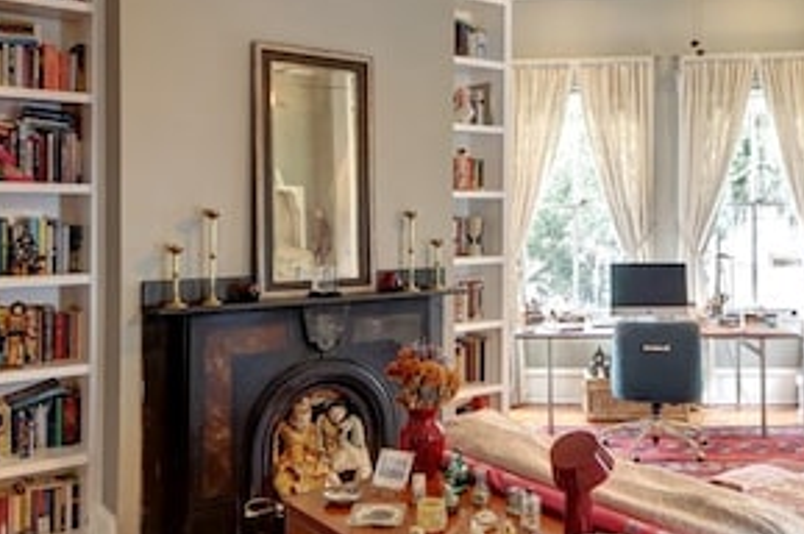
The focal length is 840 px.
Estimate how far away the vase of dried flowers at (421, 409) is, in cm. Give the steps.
Endpoints: (411, 346), (435, 491)
Real size ≈ 38.3 cm
Apparent size = √((435 − 411)² + (491 − 346)²) = 147 px
Distance = focal length × real size ÷ apparent size = 840 × 38.3 ÷ 147 = 218.9 cm
